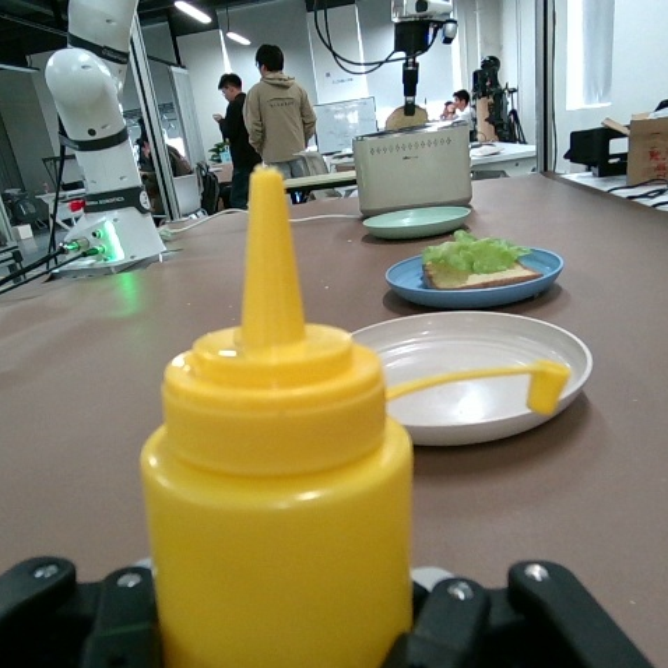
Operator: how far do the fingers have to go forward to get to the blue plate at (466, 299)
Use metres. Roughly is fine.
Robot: 0.39
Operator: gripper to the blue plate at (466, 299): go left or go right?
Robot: right
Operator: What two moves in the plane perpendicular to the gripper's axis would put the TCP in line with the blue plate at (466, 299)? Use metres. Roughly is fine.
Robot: right by 0.15, up by 0.05
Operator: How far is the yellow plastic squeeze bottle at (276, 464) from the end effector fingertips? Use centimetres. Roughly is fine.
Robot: 9
